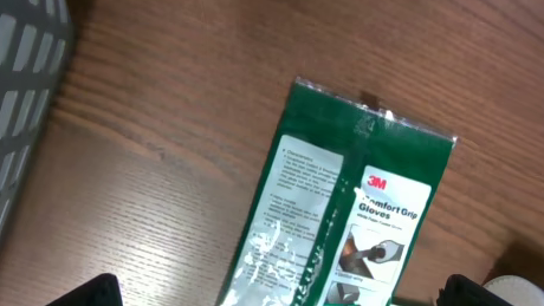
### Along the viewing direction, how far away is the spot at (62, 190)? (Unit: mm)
287mm

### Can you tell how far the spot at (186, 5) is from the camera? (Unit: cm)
28.0cm

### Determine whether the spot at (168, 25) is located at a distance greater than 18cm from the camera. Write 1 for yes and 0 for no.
1

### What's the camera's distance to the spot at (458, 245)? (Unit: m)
0.329m

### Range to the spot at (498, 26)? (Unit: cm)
30.8cm

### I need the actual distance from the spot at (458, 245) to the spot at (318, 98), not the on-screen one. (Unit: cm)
17.9cm

